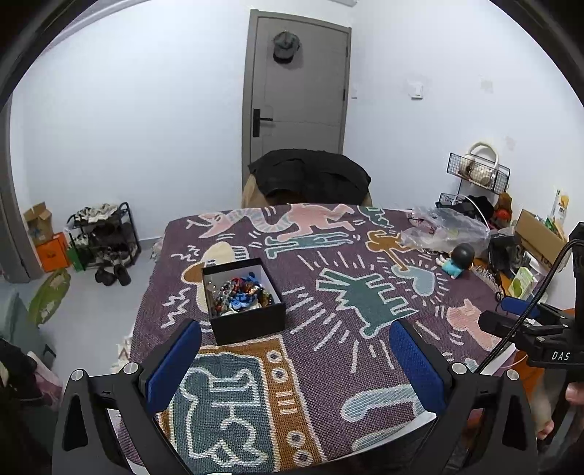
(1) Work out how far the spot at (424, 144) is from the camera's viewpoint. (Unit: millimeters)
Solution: Roughly 994 millimeters from the viewpoint.
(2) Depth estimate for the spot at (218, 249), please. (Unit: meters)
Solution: About 0.501 meters from the camera.
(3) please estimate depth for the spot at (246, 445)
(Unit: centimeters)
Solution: 17.5 centimeters or so.
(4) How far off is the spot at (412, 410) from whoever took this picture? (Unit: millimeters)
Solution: I'd say 207 millimeters.
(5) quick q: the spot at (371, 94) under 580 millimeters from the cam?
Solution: no
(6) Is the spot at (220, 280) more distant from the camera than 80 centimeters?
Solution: no
